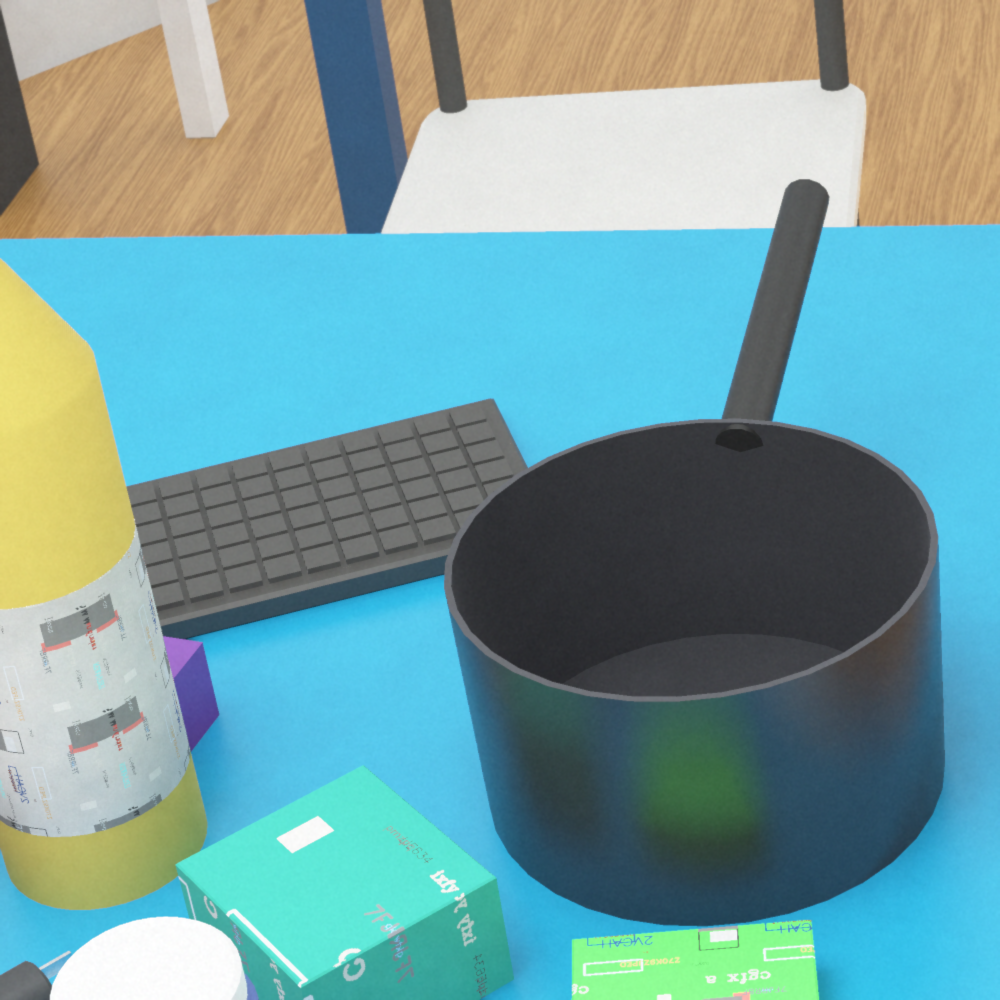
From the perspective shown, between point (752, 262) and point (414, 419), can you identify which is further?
point (752, 262)

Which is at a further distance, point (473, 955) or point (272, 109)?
point (272, 109)

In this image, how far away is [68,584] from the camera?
112.3 centimetres

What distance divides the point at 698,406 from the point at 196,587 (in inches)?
11.15

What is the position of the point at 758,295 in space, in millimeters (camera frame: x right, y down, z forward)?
(117, -93, 1305)

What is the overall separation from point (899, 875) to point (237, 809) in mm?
290

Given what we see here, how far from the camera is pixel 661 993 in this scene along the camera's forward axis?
42.46 inches

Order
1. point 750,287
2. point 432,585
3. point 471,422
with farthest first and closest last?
point 750,287 > point 471,422 > point 432,585

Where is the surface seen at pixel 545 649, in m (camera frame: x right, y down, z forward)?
(0.020, 0.066, 1.271)

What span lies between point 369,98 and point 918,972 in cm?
238.0

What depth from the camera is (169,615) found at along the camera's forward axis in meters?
1.356

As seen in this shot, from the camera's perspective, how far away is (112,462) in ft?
3.708

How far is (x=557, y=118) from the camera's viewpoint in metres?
2.829

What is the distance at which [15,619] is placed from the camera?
1.124 m

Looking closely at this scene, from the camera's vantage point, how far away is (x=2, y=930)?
1.202 m

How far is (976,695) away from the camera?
124.7 cm

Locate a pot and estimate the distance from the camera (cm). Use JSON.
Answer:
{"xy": [707, 609], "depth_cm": 129.5}

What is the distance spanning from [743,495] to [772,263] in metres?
0.121
